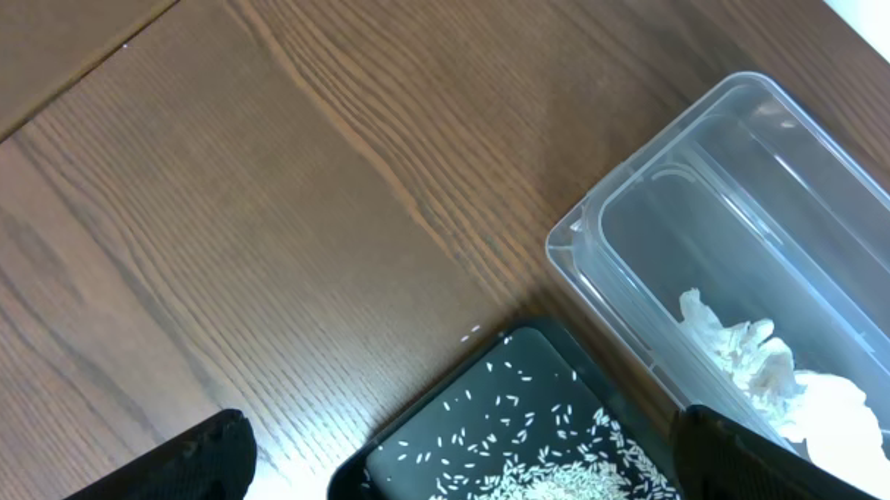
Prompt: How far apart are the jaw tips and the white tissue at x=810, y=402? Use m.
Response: 0.31

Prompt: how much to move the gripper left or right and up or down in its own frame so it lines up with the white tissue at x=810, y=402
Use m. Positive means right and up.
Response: (0.22, -0.14)

